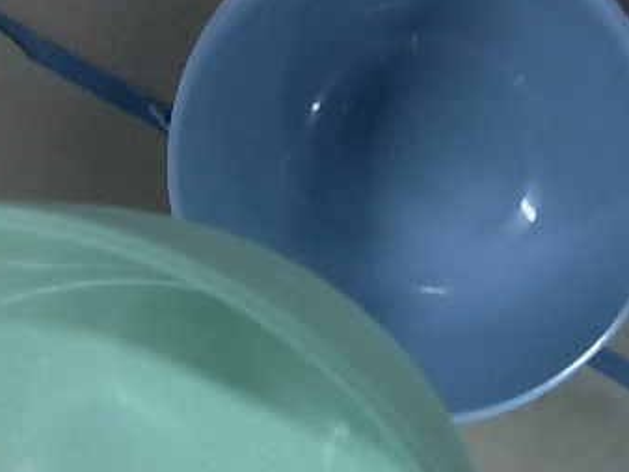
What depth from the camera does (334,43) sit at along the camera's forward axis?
29.4cm

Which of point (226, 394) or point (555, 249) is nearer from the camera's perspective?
point (226, 394)

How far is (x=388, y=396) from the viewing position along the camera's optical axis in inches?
5.75

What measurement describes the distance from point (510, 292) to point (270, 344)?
15.2cm

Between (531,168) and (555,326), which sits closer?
(555,326)

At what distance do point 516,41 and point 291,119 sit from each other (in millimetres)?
81

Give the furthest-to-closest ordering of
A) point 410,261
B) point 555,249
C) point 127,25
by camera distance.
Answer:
point 127,25
point 410,261
point 555,249

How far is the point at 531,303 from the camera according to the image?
0.935 feet

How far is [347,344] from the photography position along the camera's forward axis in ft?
0.501

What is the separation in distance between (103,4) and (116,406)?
0.204 meters

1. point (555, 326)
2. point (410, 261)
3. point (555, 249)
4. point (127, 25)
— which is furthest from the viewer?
point (127, 25)

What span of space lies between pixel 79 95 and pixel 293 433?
216mm

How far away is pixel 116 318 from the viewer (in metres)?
0.168

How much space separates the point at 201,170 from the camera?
276mm

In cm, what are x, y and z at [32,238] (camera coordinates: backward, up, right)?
(-15.8, -0.1, -4.8)

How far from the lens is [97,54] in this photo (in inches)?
13.42

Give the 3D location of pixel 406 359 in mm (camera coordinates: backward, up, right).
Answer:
(-171, -25, 18)

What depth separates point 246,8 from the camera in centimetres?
26.0

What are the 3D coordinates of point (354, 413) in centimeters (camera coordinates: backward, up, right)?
(-16.4, -3.4, 0.8)

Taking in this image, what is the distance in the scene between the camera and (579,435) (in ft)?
1.082

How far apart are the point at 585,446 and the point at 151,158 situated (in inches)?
8.02

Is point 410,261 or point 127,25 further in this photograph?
point 127,25

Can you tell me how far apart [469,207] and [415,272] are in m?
0.031
